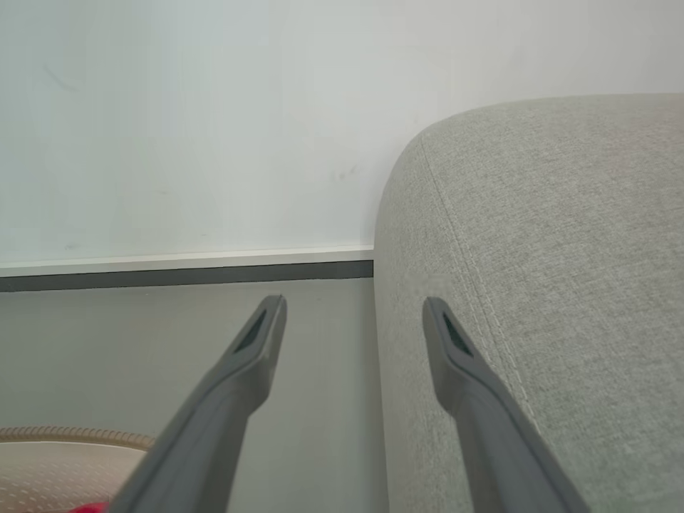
Work out how far point column 410, row 439 is from the camera's viewpoint.
A: 1.4 inches
B: 13.5 inches
C: 6.4 inches
D: 3.0 inches
-> C: 6.4 inches
Give me the depth of point column 576, row 320.
A: 7.8 inches
B: 3.3 inches
C: 5.1 inches
D: 11.9 inches
-> C: 5.1 inches
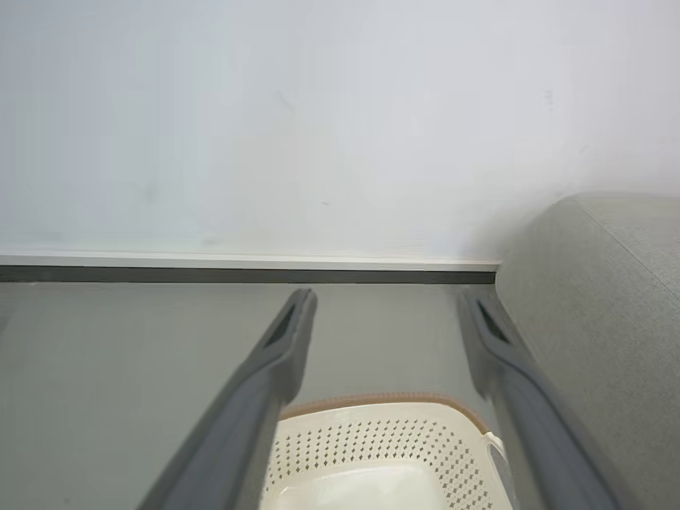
Work out how far point column 183, row 256 is from the camera's viewpoint.
A: 54.1 inches
B: 6.9 inches
C: 27.2 inches
D: 13.6 inches
-> C: 27.2 inches
Give me the depth of point column 66, row 234.
A: 25.3 inches
B: 52.8 inches
-> A: 25.3 inches
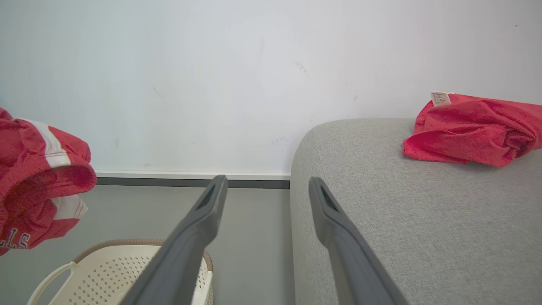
Work out how far point column 452, row 204 is from the camera's viewpoint.
A: 19.7 inches
B: 4.2 inches
C: 9.1 inches
-> C: 9.1 inches
Give me the depth of point column 474, row 189.
A: 9.5 inches
B: 14.6 inches
-> A: 9.5 inches
